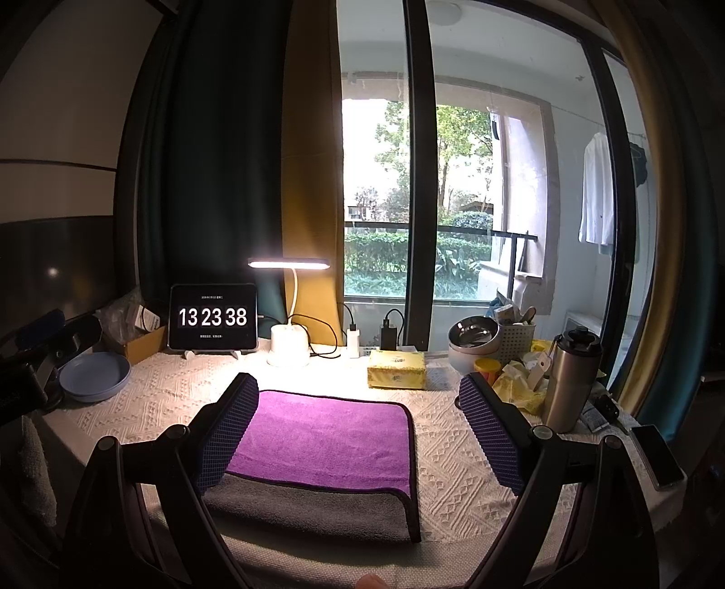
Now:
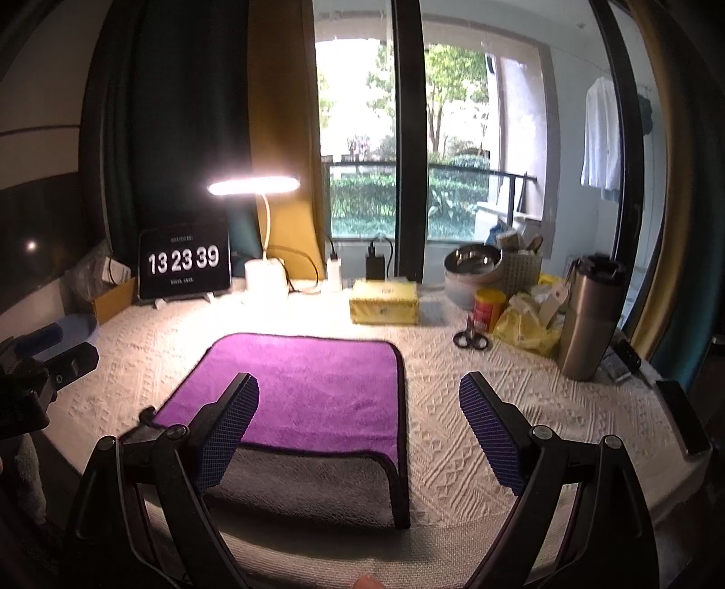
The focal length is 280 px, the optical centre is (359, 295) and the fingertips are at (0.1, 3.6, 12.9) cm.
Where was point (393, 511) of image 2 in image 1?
[408, 530]
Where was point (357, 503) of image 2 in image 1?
[382, 525]
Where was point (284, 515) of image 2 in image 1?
[327, 534]
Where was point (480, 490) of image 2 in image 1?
[473, 516]
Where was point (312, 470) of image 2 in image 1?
[345, 502]
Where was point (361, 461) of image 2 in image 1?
[382, 495]
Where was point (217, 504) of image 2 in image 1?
[271, 528]
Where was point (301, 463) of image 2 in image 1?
[336, 497]
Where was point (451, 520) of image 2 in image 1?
[452, 538]
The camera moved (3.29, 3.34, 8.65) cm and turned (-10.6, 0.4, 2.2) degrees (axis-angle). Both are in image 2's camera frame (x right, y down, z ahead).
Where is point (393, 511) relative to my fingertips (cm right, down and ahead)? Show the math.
Match in image 1: (408, 530)
Lens distortion: too large to triangulate
Estimated depth ≈ 17.0 cm
Right of the camera ≈ 2.7 cm
Down from the camera ≈ 17.0 cm
Offset = (right, down, depth) − fingertips = (2.7, 17.0, 17.0) − (0.1, 3.6, 12.9) = (2.6, 13.4, 4.1) cm
Between the fingers? no
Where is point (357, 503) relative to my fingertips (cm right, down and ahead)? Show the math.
Match in image 1: (382, 525)
Lens distortion: too large to triangulate
Estimated depth ≈ 18.0 cm
Right of the camera ≈ -0.1 cm
Down from the camera ≈ 16.8 cm
Offset = (right, down, depth) − fingertips = (-0.1, 16.8, 18.0) − (0.1, 3.6, 12.9) = (-0.2, 13.2, 5.1) cm
Between the fingers? no
